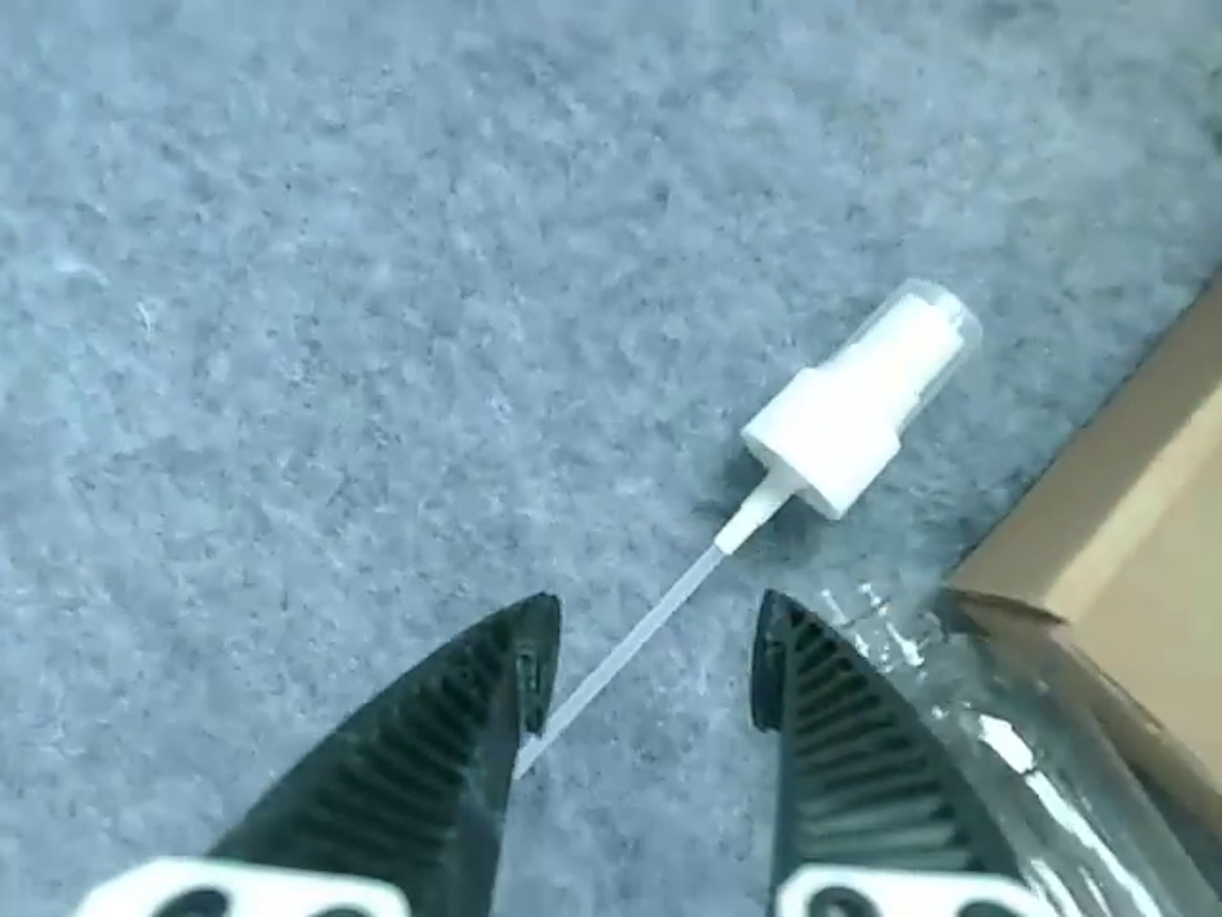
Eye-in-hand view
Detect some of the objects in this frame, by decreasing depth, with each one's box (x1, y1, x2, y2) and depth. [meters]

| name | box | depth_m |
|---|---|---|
| clear plastic bottle | [815, 586, 1222, 917] | 0.149 |
| white spray pump | [516, 279, 981, 778] | 0.143 |
| brown cardboard box | [949, 279, 1222, 837] | 0.115 |

